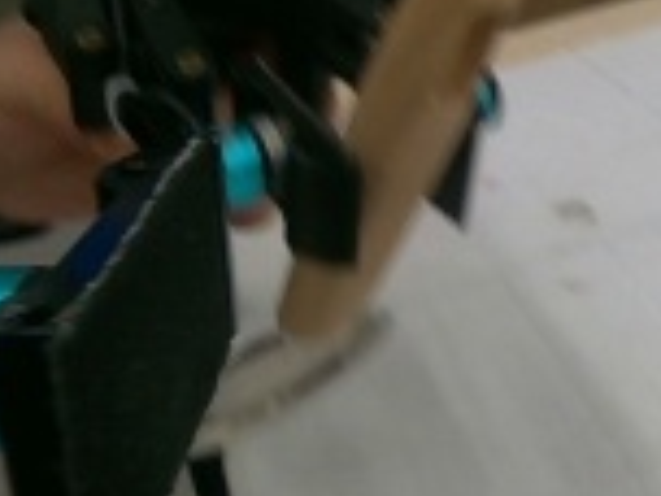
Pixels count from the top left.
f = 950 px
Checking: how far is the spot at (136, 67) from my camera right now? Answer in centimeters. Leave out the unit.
19.9
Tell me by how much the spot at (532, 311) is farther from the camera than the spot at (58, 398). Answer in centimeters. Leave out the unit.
30.5
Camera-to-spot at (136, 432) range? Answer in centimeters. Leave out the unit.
7.9
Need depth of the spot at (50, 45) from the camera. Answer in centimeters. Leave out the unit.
20.5
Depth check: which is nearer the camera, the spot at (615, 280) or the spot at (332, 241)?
spot at (332, 241)
